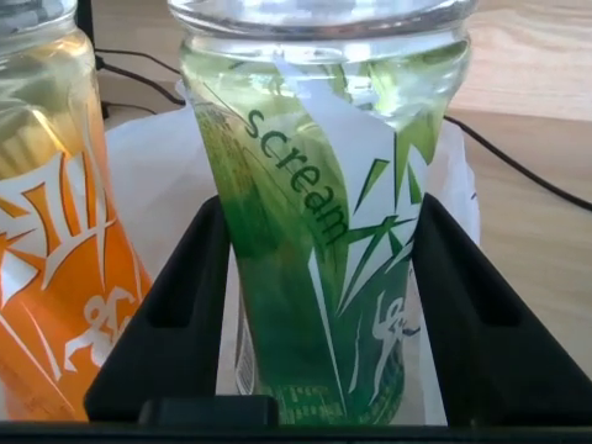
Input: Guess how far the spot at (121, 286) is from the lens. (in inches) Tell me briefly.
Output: Close to 5.2 in.
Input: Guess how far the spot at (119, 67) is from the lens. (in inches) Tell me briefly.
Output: Close to 22.2 in.
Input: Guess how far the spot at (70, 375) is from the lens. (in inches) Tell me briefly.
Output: Close to 4.8 in.
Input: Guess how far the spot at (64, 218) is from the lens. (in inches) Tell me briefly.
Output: Close to 4.3 in.
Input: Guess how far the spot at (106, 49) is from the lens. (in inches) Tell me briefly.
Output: Close to 22.6 in.
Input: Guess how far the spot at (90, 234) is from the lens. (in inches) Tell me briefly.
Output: Close to 4.6 in.
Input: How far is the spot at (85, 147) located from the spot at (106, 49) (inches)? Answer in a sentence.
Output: The distance is about 22.0 in.
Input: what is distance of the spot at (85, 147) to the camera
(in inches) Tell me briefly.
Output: Looks like 4.3 in.
